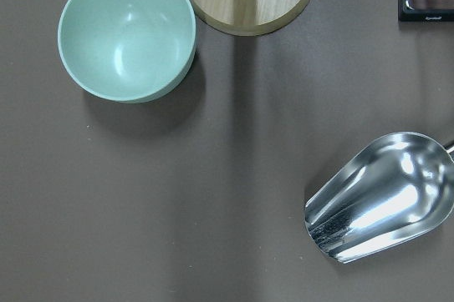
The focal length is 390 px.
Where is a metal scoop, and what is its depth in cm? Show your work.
Location: (396, 190)
Opposite edges: (409, 132), (444, 219)
Size in the image = sqrt((444 - 409)^2 + (219 - 132)^2) = 94 px
Actual size: about 8.8 cm
Depth = focal length * actual size / size in the image = 390 * 8.8 / 94 = 36.5 cm
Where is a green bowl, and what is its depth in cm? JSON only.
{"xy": [127, 48], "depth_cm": 41.7}
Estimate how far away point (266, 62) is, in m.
0.416
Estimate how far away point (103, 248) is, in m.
0.410
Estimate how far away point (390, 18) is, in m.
0.412
